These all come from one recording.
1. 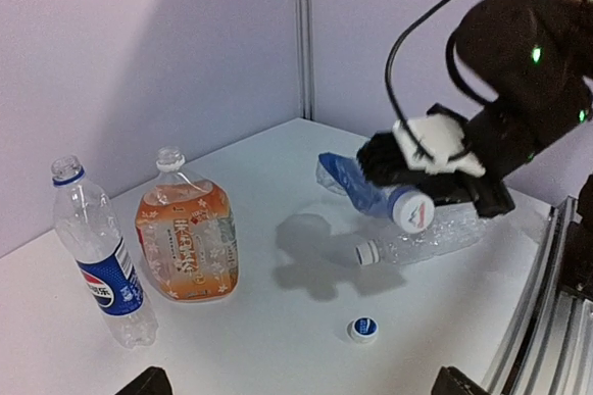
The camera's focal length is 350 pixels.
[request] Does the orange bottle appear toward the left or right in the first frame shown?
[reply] Left.
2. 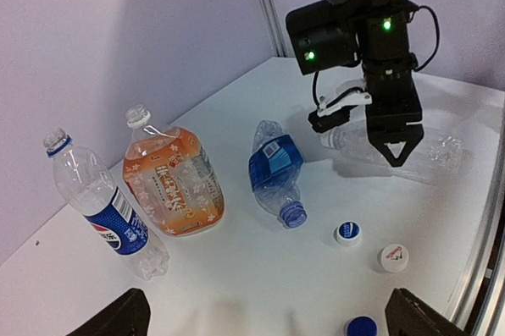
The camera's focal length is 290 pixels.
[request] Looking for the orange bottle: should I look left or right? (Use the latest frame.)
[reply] Left.
